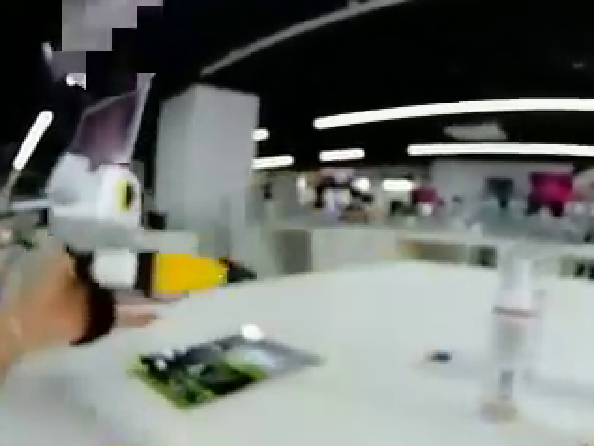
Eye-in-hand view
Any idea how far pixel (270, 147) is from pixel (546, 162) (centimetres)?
365.6 cm
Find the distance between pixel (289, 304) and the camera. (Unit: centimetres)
62.3 cm
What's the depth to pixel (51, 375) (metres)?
0.313 m
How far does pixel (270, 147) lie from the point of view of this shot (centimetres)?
552.7 cm
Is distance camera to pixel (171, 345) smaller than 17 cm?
No
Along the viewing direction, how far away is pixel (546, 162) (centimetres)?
420.4 cm
